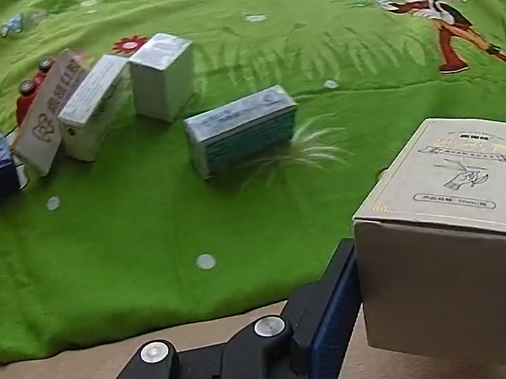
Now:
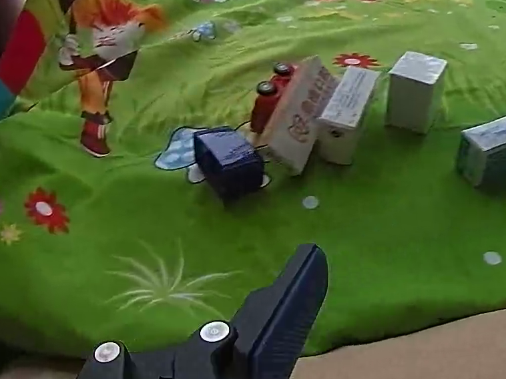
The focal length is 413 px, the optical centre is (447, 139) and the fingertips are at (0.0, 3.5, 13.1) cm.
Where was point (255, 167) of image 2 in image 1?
[9, 171]
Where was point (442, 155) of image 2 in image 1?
[182, 145]
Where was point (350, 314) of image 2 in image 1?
[68, 320]
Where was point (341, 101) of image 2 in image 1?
[82, 95]
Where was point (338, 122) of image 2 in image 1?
[70, 119]
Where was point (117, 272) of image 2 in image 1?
out of view
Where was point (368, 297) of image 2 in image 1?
[86, 304]
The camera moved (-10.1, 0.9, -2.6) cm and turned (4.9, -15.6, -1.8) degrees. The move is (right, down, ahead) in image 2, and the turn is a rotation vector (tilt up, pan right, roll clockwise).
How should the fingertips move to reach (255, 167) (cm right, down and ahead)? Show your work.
Match in image 1: (9, 171)
Lens distortion: too large to triangulate
Estimated depth ≈ 22.5 cm
Right of the camera ≈ -11.3 cm
Down from the camera ≈ 1.7 cm
Offset = (right, down, depth) - fingertips = (-11.3, 1.7, 22.5) - (0.0, 3.5, 13.1) = (-11.3, -1.8, 9.4) cm
Would the fingertips close on that exact spot? no
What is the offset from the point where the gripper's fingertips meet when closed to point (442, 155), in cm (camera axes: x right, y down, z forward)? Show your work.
Match in image 1: (182, 145)
Lens distortion: too large to triangulate
Estimated depth ≈ 29.2 cm
Right of the camera = (x - centre x) * depth / focal length = (442 - 447) * 29.2 / 413 = -0.4 cm
Down from the camera = (y - centre y) * depth / focal length = (155 - 139) * 29.2 / 413 = 1.1 cm
Offset = (right, down, depth) - fingertips = (-0.4, 1.1, 29.2) - (0.0, 3.5, 13.1) = (-0.4, -2.4, 16.1) cm
Would the fingertips close on that exact spot? no
